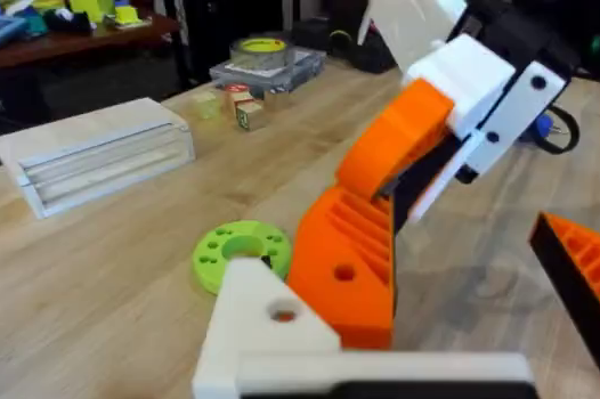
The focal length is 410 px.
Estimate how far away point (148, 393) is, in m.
0.29
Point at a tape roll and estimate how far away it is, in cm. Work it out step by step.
Pixel: (260, 53)
Edges: (230, 53), (290, 53)
Size in pixels = 290 - 230 = 60 px
True size: about 10.2 cm
Depth = focal length * true size / size in pixels = 410 * 10.2 / 60 = 69.7 cm
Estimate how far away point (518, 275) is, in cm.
39.7
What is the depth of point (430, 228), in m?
0.45
